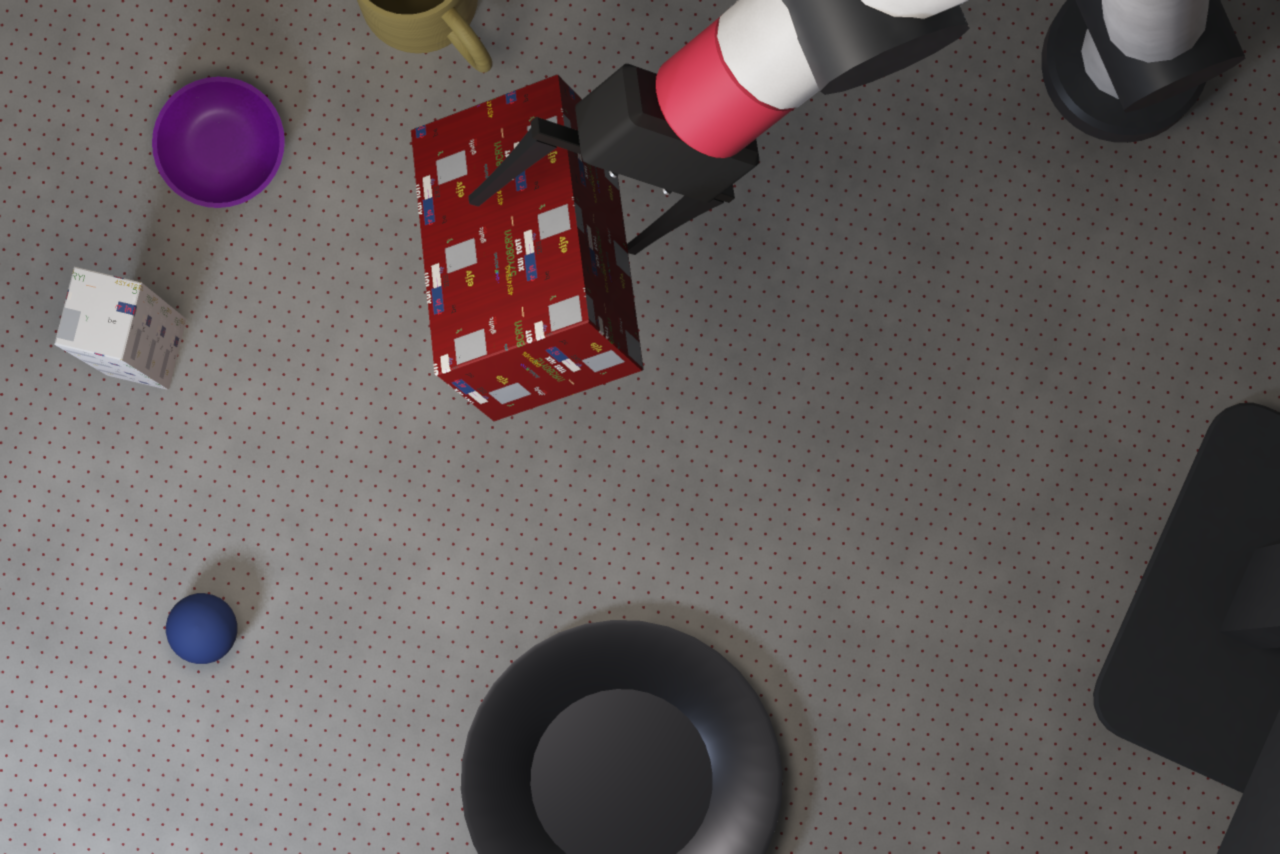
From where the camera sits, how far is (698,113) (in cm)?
156.0

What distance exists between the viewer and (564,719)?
6.424 feet

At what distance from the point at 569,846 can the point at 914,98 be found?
50.3 cm

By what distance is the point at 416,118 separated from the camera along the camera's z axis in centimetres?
199.2

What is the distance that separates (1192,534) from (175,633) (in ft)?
2.016

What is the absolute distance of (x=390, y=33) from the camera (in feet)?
6.387

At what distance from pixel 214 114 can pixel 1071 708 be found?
636mm

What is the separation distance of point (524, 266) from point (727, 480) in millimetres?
365

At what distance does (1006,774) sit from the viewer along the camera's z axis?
1.960 metres

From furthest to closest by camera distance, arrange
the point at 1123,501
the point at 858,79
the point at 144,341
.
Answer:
the point at 1123,501, the point at 144,341, the point at 858,79

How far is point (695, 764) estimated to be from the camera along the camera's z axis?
1.956 m

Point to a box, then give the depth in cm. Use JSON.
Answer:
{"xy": [120, 328], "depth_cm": 179.8}

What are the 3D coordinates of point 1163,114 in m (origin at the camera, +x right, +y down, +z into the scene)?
(0.316, -0.189, 1.957)

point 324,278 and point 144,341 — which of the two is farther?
point 324,278

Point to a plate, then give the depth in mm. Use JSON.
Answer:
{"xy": [621, 749], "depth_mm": 1957}

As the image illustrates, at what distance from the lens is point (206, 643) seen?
1.926 metres

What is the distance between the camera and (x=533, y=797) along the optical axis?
6.412 feet

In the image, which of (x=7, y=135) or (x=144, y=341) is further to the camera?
(x=7, y=135)

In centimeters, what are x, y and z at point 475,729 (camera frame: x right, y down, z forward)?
(-9.9, 18.2, 194.7)
